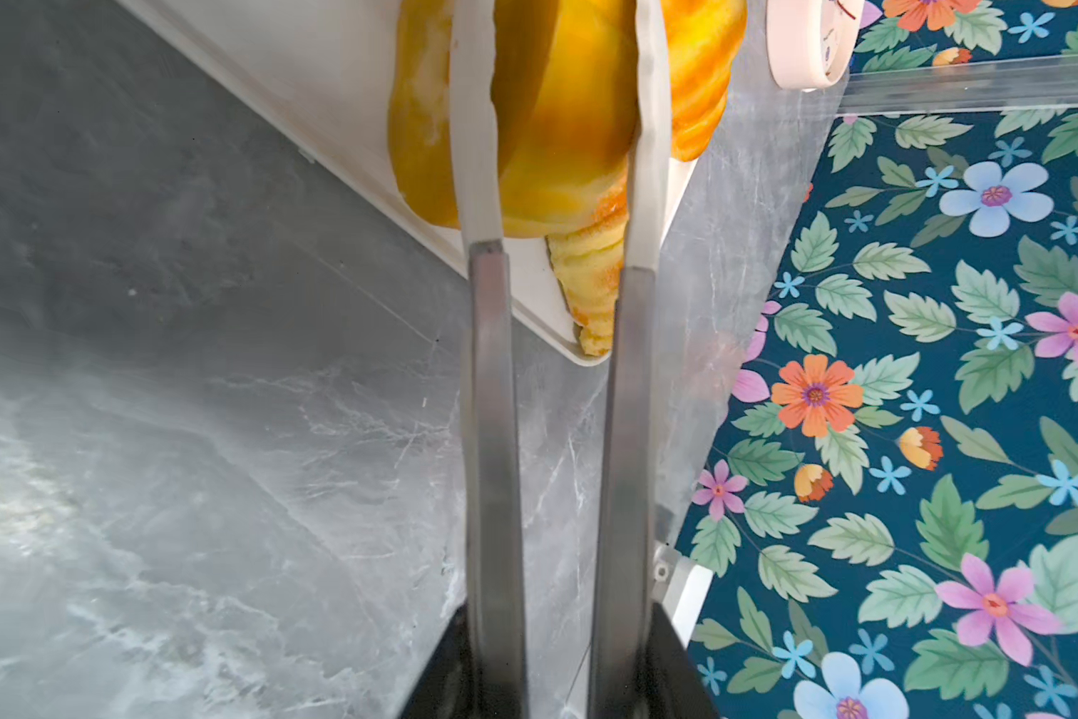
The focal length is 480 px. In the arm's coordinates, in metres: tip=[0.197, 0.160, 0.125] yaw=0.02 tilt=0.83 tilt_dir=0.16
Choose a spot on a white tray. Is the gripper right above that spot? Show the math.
White tray: pixel (282, 13)
Going straight down, the gripper lands at: (300, 419)
Gap right in the picture ≈ 0.014 m (measured parallel to the ground, though from here the point appears left of the landing spot)
Gap up in the picture ≈ 0.117 m
Picture right, in the arm's axes = (cos(yaw), sin(yaw)) = (cos(0.02), sin(0.02)) = (1.000, 0.020)
Picture up, in the arm's axes = (-sin(yaw), cos(yaw)) = (-0.020, 1.000)
Move = gap right * picture right + gap up * picture up = 0.014 * (1.000, 0.020) + 0.117 * (-0.020, 1.000) = (0.012, 0.117) m
New position = tip + move = (0.197, 0.160) + (0.012, 0.117) = (0.209, 0.277) m
Distance to move = sqrt(0.012^2 + 0.117^2) = 0.118 m
Lined up (within 0.02 m)? 0.118 >= 0.02, so no
